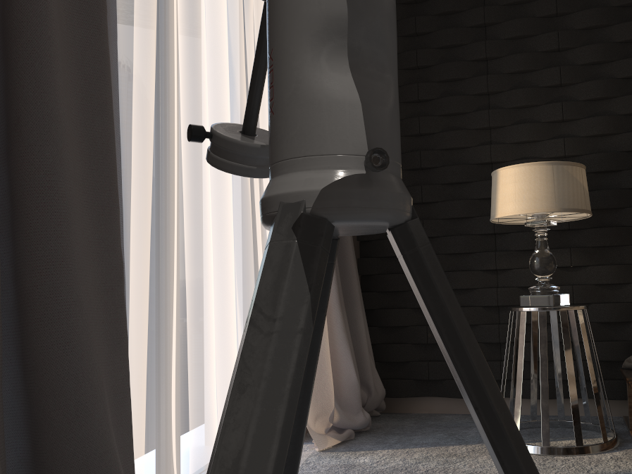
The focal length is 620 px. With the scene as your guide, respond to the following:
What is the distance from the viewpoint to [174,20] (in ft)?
5.52

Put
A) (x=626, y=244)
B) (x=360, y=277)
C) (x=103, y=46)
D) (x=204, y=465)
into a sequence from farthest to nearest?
(x=360, y=277) > (x=626, y=244) > (x=204, y=465) > (x=103, y=46)

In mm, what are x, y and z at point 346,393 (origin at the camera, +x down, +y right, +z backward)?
(746, 145, -2957)

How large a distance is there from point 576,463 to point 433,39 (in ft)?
7.89

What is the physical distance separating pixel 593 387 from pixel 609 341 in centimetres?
65

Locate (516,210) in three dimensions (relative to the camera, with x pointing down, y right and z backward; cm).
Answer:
(-11, 87, -262)

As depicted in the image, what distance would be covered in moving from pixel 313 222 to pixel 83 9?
90 centimetres

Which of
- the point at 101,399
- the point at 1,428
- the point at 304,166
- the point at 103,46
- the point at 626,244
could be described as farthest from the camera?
the point at 626,244

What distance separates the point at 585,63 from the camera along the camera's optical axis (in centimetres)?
321

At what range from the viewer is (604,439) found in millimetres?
2451

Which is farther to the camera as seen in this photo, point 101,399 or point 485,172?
point 485,172

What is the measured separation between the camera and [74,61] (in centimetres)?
107

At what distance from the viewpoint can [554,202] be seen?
256 cm

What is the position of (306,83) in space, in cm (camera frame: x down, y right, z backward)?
(-10, -1, -39)

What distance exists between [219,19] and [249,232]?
26.5 inches

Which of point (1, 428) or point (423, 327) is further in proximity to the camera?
point (423, 327)

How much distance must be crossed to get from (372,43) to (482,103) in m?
3.22

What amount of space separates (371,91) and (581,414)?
324 centimetres

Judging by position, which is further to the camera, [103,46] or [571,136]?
[571,136]

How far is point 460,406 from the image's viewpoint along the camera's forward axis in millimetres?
3392

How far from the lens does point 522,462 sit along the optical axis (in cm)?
38

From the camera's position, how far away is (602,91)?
124 inches

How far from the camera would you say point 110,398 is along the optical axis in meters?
1.00
